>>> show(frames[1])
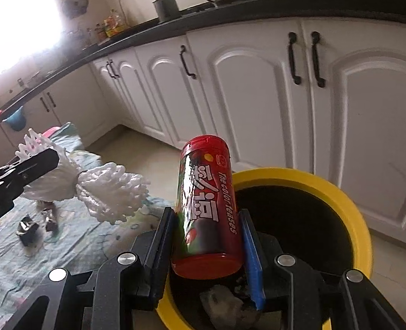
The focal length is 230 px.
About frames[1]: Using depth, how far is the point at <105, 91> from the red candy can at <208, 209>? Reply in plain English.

Roughly 176.7 centimetres.

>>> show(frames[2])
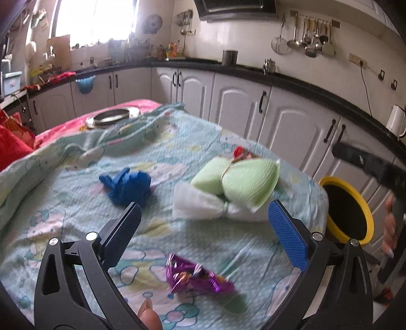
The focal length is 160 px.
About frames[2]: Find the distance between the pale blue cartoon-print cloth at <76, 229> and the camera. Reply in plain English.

About 15.1 centimetres from the camera.

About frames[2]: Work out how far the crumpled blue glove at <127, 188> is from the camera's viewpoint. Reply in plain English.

Depth: 20.1 centimetres.

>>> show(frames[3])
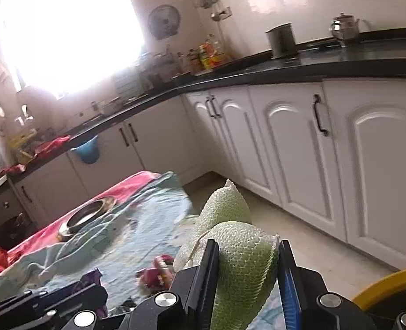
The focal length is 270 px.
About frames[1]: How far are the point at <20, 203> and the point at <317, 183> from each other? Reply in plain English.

Roughly 59.7 centimetres.

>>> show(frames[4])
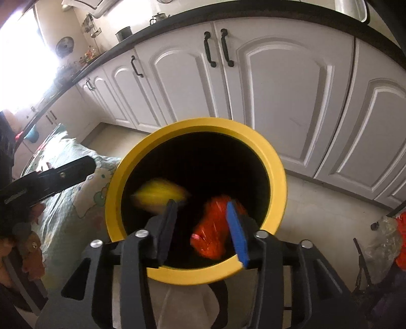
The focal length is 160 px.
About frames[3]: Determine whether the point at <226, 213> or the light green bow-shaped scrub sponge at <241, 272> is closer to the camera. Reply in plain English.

Looks like the light green bow-shaped scrub sponge at <241, 272>.

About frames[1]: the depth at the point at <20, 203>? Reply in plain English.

It's about 41.0 centimetres away.

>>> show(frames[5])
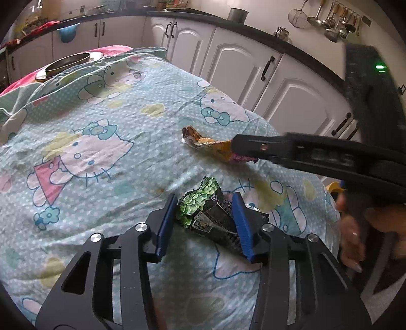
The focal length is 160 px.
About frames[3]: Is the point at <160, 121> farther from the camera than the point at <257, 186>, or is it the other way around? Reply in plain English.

The point at <160, 121> is the more distant one.

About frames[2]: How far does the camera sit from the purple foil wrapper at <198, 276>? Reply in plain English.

The depth is 11.9 centimetres.

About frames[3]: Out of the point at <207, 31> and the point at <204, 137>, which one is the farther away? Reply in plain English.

The point at <207, 31> is further away.

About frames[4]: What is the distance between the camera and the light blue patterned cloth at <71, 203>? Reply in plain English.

About 17.4 centimetres.

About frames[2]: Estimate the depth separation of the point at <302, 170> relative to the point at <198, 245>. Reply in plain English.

By about 57.1 centimetres.

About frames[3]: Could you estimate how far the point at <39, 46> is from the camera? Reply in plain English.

Estimated at 183.9 centimetres.

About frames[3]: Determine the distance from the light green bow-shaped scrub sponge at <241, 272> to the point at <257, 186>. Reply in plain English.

I'd say 129.8 centimetres.

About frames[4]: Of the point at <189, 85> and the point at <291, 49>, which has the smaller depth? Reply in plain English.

The point at <291, 49> is nearer.

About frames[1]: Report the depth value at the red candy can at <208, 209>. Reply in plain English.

The camera is 11.1 centimetres from the red candy can at <208, 209>.

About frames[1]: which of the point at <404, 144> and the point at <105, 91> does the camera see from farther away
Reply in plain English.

The point at <105, 91> sits farther back.

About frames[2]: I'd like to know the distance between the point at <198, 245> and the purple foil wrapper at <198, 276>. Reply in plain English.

It's about 5.5 centimetres.

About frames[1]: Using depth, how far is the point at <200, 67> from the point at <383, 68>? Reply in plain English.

Approximately 55.4 centimetres.

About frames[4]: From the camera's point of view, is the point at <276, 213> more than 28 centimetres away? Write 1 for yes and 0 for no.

0

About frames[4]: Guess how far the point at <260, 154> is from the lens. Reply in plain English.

I'd say 22.2 centimetres.

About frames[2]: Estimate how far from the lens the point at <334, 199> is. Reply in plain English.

About 40.8 centimetres.

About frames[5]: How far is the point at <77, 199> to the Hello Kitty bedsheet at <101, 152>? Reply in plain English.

Best guess: 5.2 centimetres.

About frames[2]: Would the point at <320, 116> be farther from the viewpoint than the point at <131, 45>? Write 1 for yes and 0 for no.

0

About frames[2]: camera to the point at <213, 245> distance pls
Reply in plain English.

Roughly 17.5 centimetres.

